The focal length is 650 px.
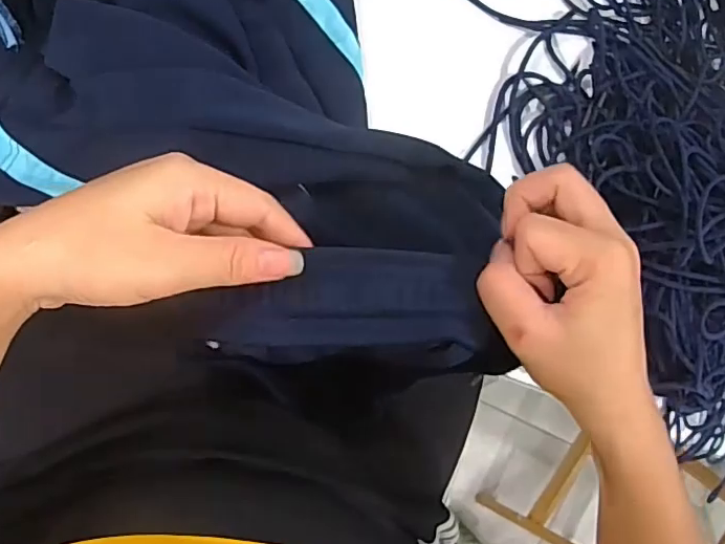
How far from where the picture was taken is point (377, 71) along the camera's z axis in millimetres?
458

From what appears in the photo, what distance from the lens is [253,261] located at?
0.266 metres

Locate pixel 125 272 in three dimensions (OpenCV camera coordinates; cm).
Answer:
(-9.0, 0.0, 23.6)

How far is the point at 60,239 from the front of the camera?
22.8 centimetres

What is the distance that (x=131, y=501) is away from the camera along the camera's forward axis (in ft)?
1.135

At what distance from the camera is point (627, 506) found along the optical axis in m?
0.297

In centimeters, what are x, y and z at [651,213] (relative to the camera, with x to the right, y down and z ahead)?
(22.4, -4.3, 45.6)

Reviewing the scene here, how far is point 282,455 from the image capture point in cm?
39.4

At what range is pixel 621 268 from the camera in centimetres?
27.5

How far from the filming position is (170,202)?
0.809ft

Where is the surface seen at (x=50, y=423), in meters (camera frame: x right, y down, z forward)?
(-0.226, 0.114, 0.429)

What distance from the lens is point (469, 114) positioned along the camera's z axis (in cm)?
48.3
